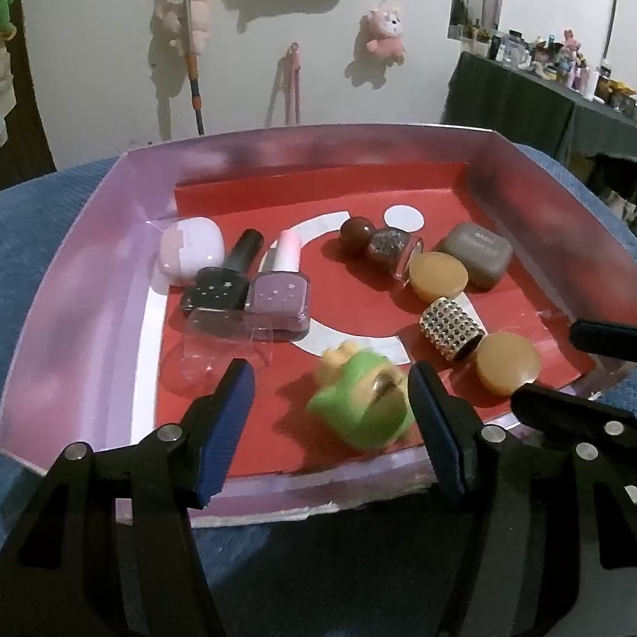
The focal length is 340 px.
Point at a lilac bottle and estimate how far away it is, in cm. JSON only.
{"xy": [278, 300], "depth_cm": 17.8}
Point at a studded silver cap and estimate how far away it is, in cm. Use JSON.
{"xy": [445, 323], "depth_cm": 16.8}
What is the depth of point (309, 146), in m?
0.243
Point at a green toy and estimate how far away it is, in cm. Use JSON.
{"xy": [360, 399], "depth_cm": 11.8}
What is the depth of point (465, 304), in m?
0.204
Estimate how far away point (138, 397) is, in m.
0.151
